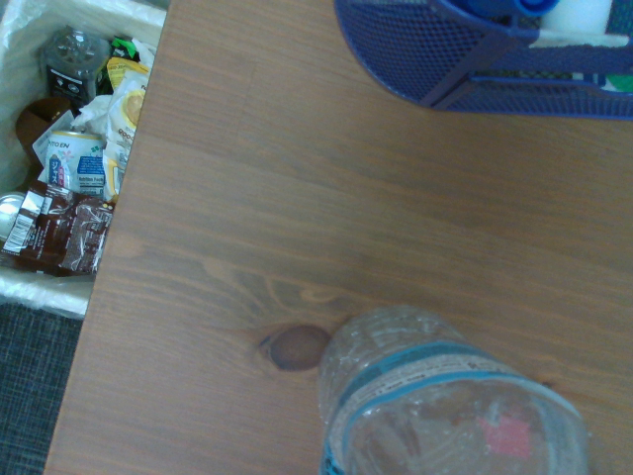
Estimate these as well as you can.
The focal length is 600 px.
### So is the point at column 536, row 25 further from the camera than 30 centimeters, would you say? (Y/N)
N

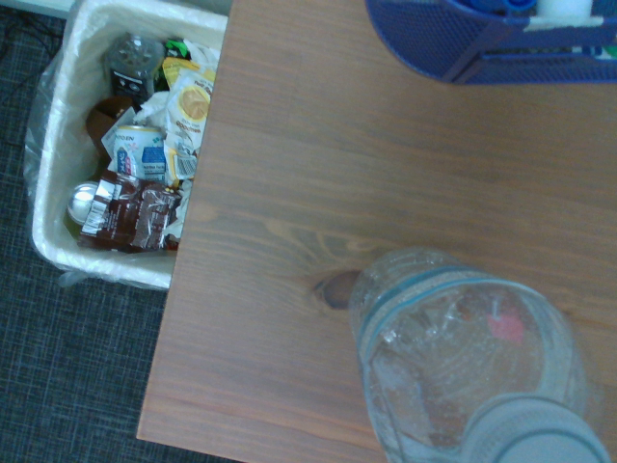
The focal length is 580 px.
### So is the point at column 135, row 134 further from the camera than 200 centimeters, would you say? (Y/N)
N

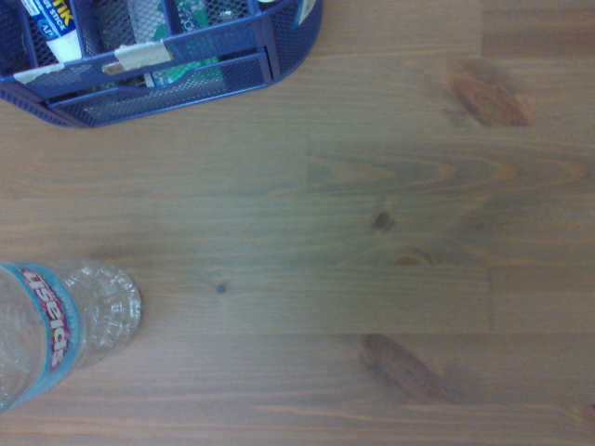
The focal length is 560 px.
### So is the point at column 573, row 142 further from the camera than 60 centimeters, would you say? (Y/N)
N

